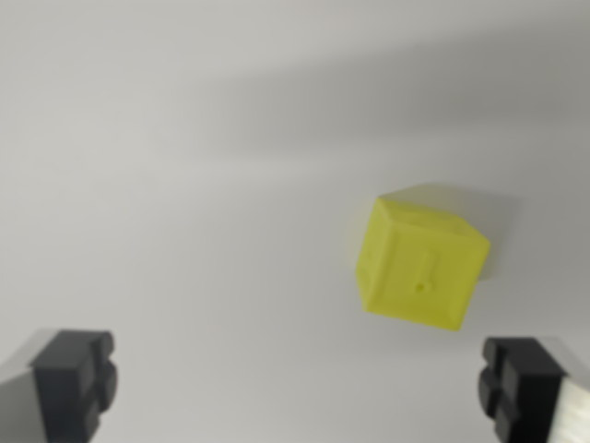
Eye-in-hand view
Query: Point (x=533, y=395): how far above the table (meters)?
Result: ~0.205 m.
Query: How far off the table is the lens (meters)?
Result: ~0.282 m.
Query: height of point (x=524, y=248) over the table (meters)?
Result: ~0.000 m.
